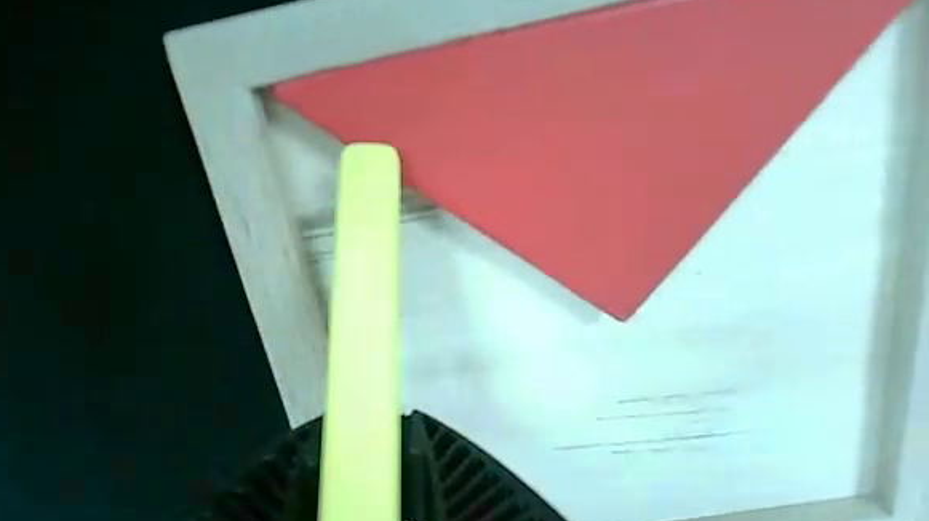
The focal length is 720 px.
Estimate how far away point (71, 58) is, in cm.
11.8
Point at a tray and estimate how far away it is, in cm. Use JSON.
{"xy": [247, 192], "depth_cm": 12.5}
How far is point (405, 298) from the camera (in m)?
0.137
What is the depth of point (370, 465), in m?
0.103
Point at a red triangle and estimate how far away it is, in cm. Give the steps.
Pixel: (610, 143)
Opposite edges: (595, 9), (658, 283)
Size in the image = √((658 − 595)² + (283 − 9)²) = 281 px
Real size ≈ 4.8 cm
Depth = focal length × real size / size in the image = 720 × 4.8 / 281 = 12.3 cm
